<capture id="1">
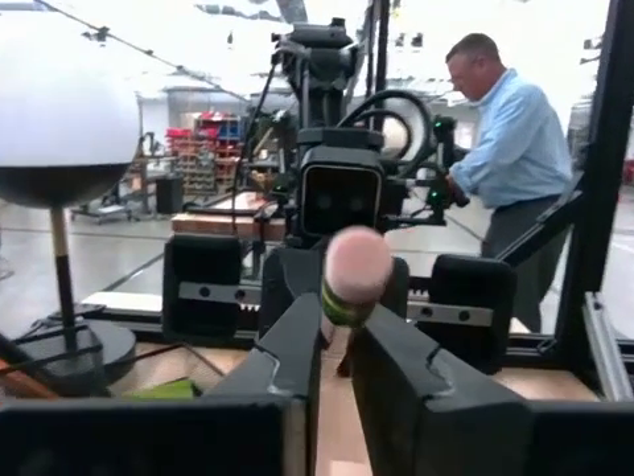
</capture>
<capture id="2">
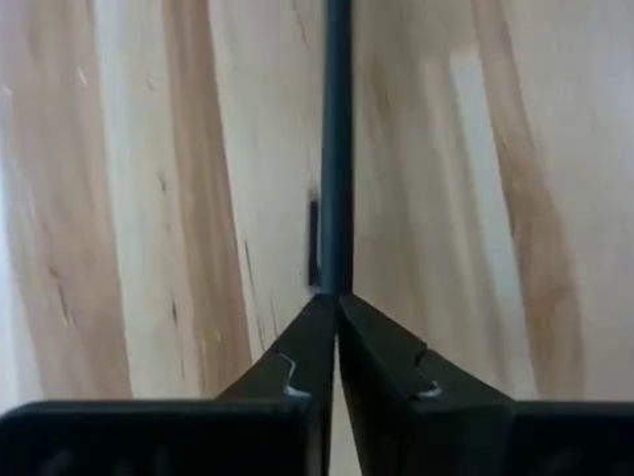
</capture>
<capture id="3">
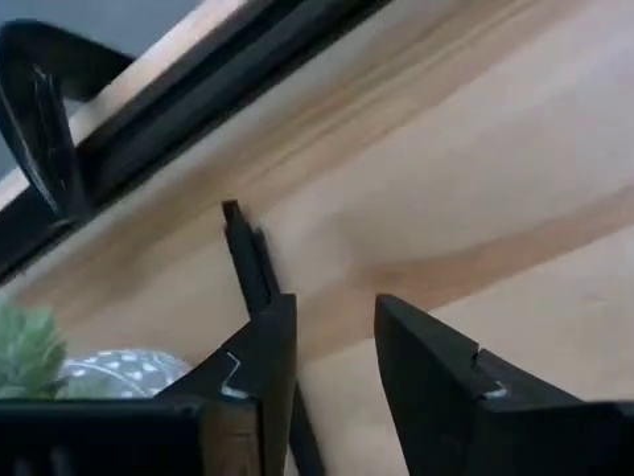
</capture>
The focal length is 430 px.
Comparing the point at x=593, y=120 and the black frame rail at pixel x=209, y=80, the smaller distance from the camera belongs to the point at x=593, y=120.
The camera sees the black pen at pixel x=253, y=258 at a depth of 0.164m.
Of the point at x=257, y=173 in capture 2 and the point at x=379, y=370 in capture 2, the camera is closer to the point at x=379, y=370 in capture 2.
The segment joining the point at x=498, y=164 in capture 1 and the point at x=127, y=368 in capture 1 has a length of 1.311m.
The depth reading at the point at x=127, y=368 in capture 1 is 0.521m.
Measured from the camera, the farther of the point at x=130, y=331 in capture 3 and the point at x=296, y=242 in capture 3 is the point at x=130, y=331 in capture 3.
